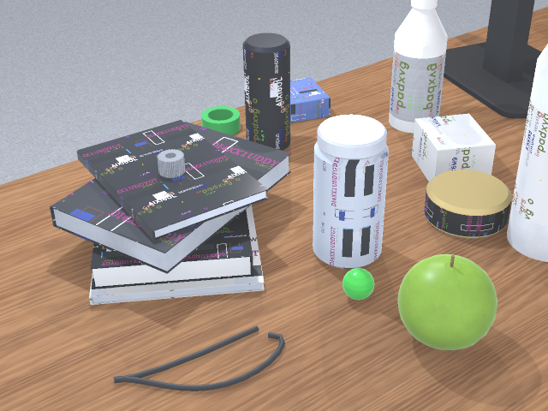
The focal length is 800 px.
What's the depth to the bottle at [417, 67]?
94.1 cm
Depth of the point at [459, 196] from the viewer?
79.9 cm
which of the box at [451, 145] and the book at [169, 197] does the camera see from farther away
The box
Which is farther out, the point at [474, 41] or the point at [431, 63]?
The point at [474, 41]
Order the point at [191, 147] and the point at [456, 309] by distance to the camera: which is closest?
The point at [456, 309]
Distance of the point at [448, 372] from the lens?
64.4 cm
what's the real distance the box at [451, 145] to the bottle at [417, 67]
13.0 cm
